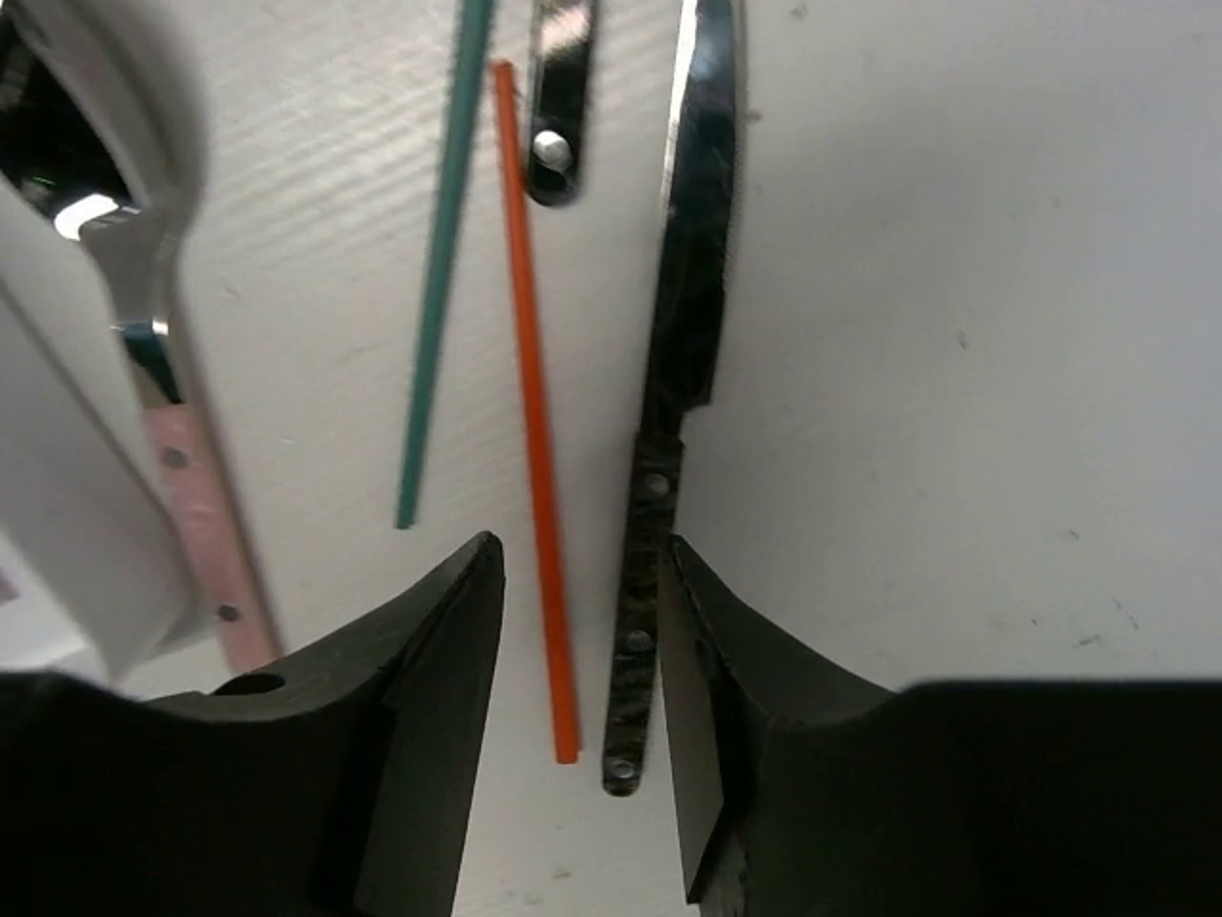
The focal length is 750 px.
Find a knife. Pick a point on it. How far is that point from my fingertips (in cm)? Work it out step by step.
Where the fingertips would meet: at (579, 553), depth ≈ 14.9 cm
Knife: at (692, 287), depth ≈ 17.4 cm
Forward = object depth − fingertip depth = 17.4 − 14.9 = 2.5 cm
Right of the fingertips ≈ 2.5 cm
Down from the fingertips ≈ -5.9 cm
Straight-line distance = √(forward² + right² + down²) = √(2.5² + 2.5² + (-5.9)²) = 6.9 cm
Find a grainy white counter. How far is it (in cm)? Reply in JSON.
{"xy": [955, 383], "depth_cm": 18.5}
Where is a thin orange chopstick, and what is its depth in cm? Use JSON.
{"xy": [537, 423], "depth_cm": 18.6}
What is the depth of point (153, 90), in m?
0.159
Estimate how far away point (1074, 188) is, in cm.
16.7
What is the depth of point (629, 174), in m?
0.166
